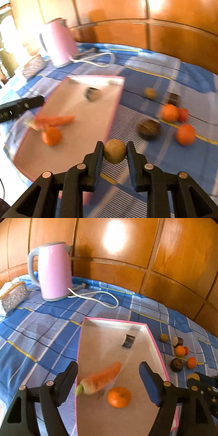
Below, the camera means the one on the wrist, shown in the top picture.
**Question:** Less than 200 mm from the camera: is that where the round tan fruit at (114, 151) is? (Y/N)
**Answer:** Y

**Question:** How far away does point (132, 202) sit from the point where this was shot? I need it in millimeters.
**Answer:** 130 mm

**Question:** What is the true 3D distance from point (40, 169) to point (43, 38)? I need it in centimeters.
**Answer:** 54 cm

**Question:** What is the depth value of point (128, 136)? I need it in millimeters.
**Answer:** 212 mm

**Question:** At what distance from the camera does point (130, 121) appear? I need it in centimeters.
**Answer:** 24 cm

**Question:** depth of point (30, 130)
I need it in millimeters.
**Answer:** 226 mm

